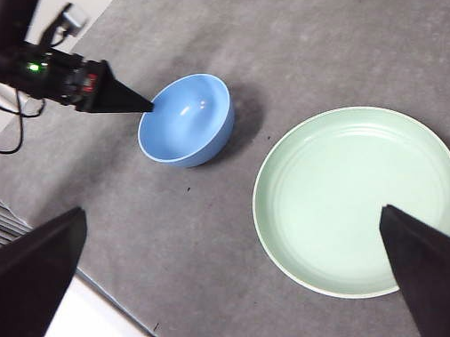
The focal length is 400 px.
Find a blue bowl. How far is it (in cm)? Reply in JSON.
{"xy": [187, 128], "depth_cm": 55.0}
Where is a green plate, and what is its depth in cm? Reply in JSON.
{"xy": [351, 161], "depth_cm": 42.6}
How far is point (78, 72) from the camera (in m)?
0.461
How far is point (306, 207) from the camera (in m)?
0.419
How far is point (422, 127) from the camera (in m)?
0.391
